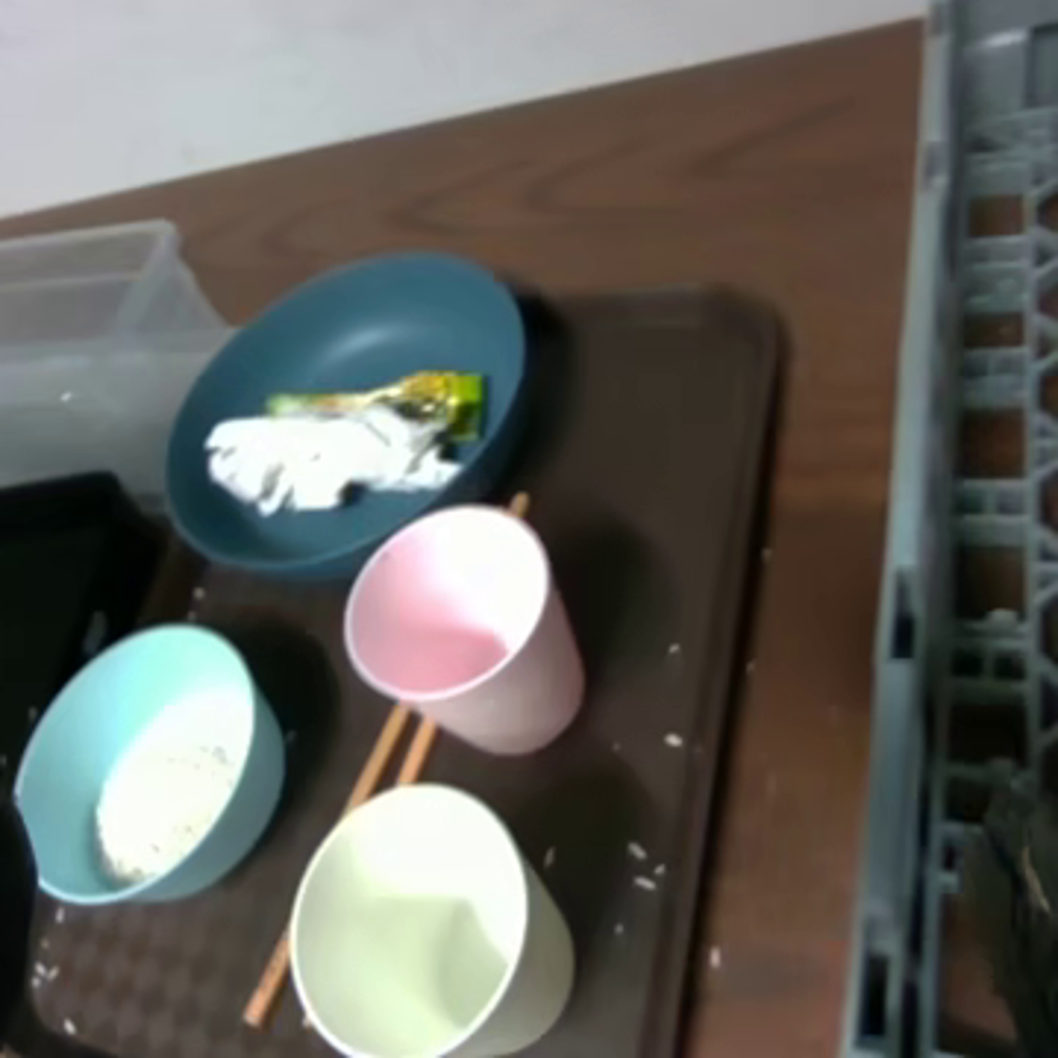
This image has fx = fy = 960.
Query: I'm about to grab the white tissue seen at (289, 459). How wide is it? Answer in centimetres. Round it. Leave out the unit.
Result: 4
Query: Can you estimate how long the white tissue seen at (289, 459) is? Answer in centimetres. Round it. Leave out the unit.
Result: 12
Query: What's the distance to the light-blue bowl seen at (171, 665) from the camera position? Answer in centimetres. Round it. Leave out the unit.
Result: 44
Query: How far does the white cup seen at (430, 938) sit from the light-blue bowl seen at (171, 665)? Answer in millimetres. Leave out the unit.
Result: 190
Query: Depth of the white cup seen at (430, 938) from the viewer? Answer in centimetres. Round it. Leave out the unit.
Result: 31
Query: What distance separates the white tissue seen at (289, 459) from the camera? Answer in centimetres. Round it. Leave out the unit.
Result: 48
